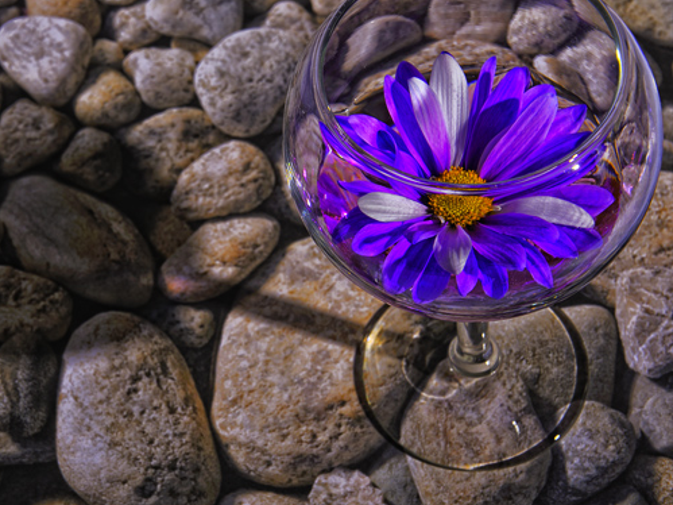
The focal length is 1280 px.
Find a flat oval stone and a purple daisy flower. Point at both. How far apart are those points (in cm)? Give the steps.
Flat oval stone: at (134, 428), depth ≈ 36.9 cm
Purple daisy flower: at (465, 158), depth ≈ 33.2 cm
Offset in the image plane ≈ 11.7 cm
Depth offset = 36.9 - 33.2 = 3.7 cm
Straight-line distance = √(offset in the image plane² + depth offset²) = √(11.7² + 3.7²) = 12.3 cm
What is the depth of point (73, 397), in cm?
37.4
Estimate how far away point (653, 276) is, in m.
0.385
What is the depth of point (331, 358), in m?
0.384
